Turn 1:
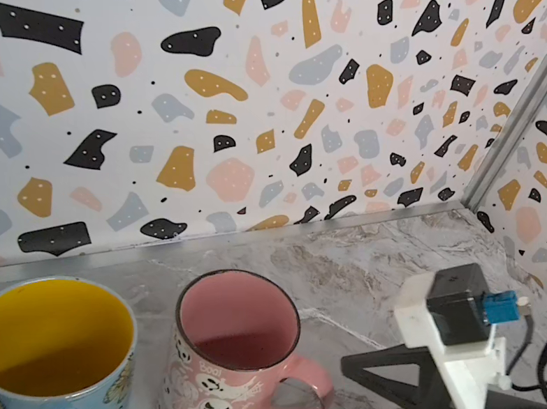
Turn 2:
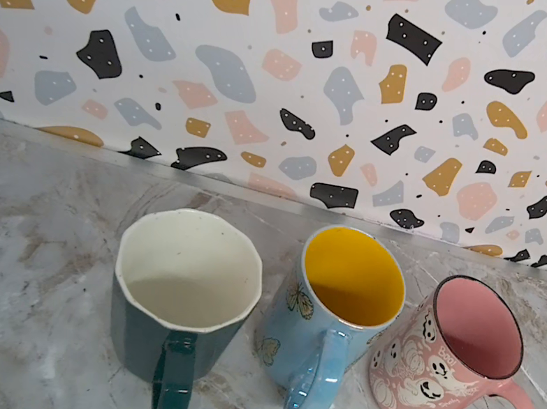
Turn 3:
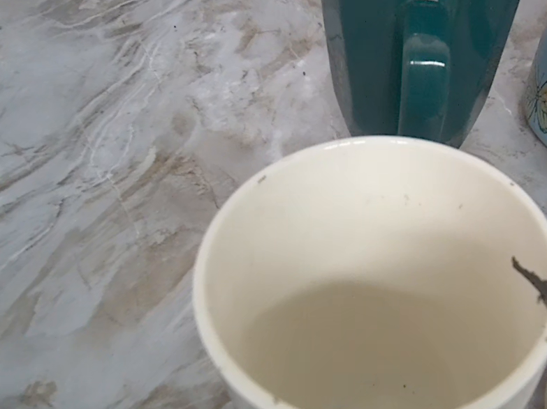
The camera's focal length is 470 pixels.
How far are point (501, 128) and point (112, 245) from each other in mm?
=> In the real scene, point (501, 128) and point (112, 245) are separated by 211 millimeters, point to point.
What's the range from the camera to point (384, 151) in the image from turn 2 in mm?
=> In camera coordinates, point (384, 151) in the image from turn 2 has a depth of 505 millimeters.
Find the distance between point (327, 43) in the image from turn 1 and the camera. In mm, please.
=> In camera coordinates, point (327, 43) in the image from turn 1 has a depth of 516 millimeters.
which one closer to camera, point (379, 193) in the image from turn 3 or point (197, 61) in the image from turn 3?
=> When point (379, 193) in the image from turn 3 and point (197, 61) in the image from turn 3 are compared by distance to the camera, the closer is point (379, 193) in the image from turn 3.
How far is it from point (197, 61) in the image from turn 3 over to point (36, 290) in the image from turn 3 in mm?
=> The segment joining point (197, 61) in the image from turn 3 and point (36, 290) in the image from turn 3 has a length of 154 millimeters.
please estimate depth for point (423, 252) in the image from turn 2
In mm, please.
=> In camera coordinates, point (423, 252) in the image from turn 2 has a depth of 547 millimeters.
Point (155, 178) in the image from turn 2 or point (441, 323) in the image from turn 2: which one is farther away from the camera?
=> Comparing how far point (155, 178) in the image from turn 2 and point (441, 323) in the image from turn 2 are from the camera, the farther is point (155, 178) in the image from turn 2.
